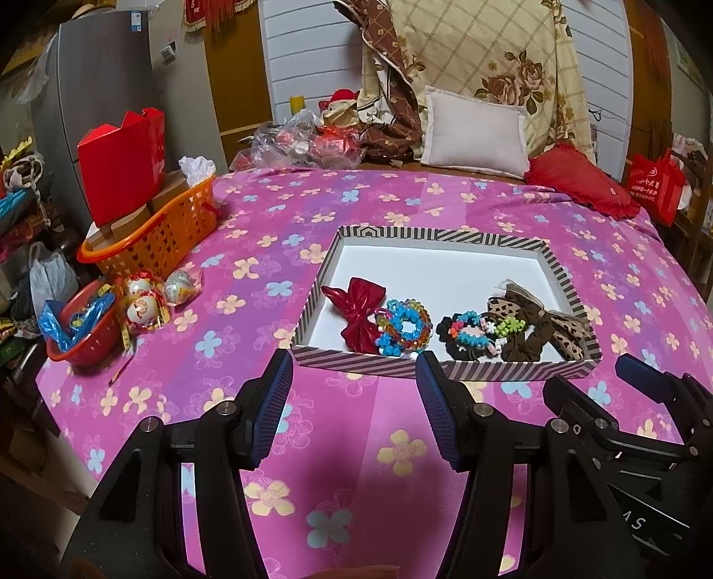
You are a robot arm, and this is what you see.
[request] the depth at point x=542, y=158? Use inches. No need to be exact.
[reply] Around 29 in.
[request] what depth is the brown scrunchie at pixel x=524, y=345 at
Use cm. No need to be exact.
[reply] Around 24 cm.
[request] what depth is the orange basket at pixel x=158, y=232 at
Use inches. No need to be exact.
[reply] Around 15 in.
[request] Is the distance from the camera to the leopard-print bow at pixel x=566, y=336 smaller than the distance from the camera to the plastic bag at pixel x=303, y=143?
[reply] Yes.
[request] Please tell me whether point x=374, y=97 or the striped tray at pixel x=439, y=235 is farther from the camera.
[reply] Point x=374, y=97.
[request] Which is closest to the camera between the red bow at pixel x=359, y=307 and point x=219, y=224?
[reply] The red bow at pixel x=359, y=307.
